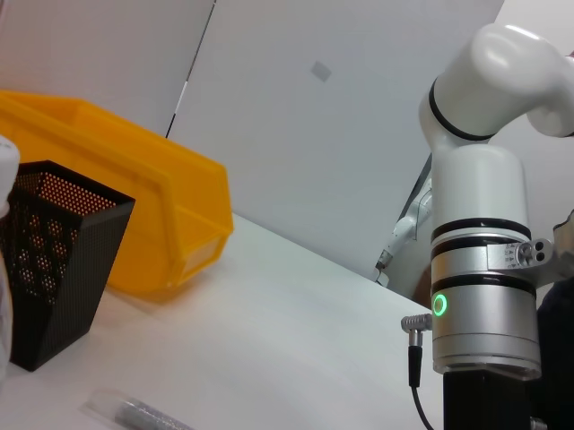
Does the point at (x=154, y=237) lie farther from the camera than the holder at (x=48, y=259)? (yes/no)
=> Yes.
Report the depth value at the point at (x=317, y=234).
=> 0.878m.
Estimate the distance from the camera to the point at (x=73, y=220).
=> 0.319m.
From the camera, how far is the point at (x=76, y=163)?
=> 0.466m.
